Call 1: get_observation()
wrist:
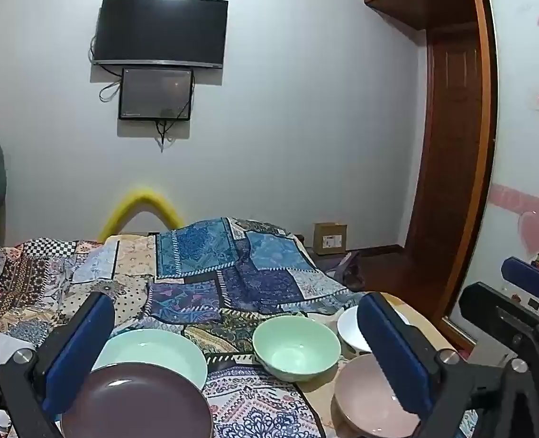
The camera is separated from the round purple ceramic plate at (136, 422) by 0.28 meters.
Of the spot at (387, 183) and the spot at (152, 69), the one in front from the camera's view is the spot at (152, 69).
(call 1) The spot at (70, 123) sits 1.26 meters from the camera.
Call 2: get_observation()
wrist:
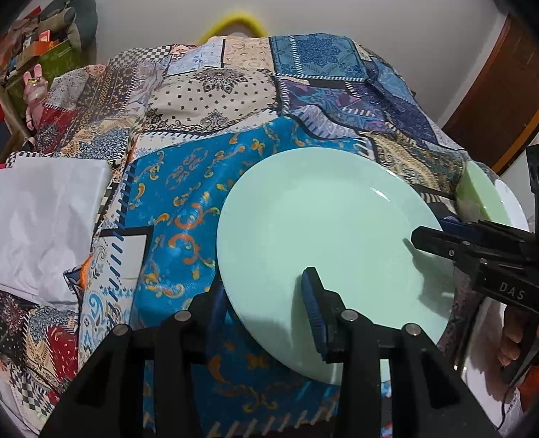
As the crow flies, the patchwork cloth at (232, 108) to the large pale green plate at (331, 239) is 0.30 meters.
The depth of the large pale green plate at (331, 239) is 0.15 meters.
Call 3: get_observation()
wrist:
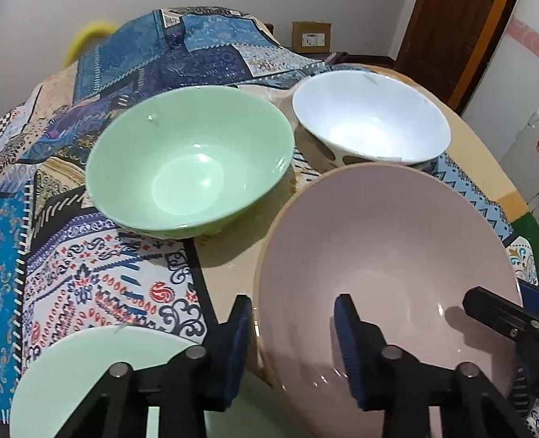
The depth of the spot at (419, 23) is 1.35 meters.
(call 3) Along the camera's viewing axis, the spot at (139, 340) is 0.10 meters out.
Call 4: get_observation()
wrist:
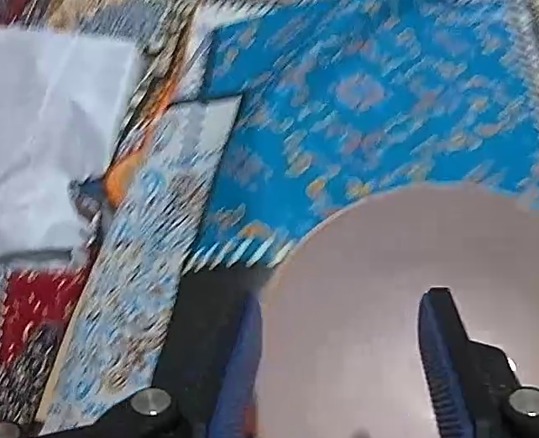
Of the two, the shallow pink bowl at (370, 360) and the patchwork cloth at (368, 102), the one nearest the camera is the shallow pink bowl.
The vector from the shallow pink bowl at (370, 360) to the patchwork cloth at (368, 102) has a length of 0.18 meters.
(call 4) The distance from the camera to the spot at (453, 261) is 0.20 meters.
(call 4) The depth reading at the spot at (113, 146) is 0.49 meters.
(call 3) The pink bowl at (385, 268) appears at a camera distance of 0.15 meters.
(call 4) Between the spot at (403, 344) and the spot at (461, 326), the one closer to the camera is the spot at (461, 326).
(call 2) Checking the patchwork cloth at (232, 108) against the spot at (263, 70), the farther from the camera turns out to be the spot at (263, 70).
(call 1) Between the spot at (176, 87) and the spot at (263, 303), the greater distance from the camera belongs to the spot at (176, 87).
